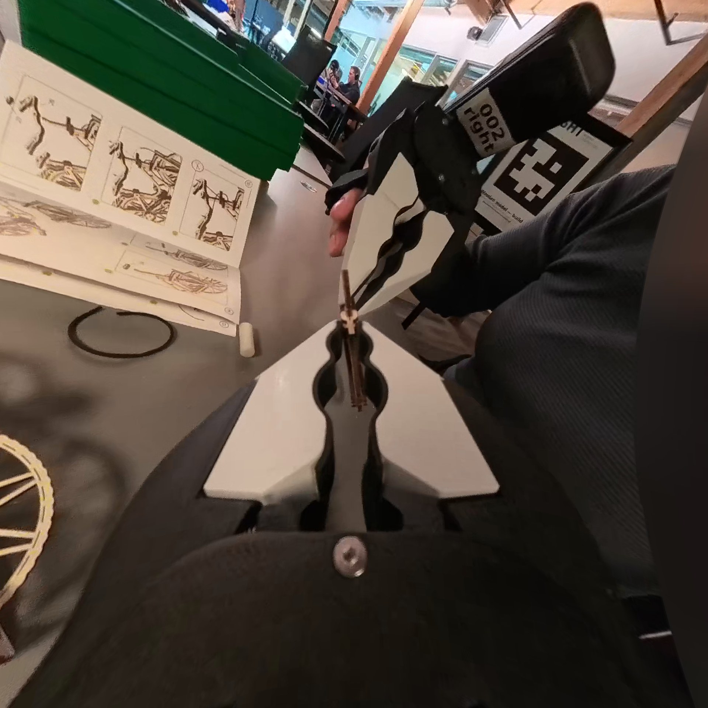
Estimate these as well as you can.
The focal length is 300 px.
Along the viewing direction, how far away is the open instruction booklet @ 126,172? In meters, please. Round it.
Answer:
0.22 m
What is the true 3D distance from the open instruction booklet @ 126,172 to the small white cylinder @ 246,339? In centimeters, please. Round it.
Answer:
16 cm
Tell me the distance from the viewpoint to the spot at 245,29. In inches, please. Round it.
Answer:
152 in
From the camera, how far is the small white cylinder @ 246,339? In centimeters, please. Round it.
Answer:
21 cm
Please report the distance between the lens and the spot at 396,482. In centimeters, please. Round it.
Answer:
7 cm
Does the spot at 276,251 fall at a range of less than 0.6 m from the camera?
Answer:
yes
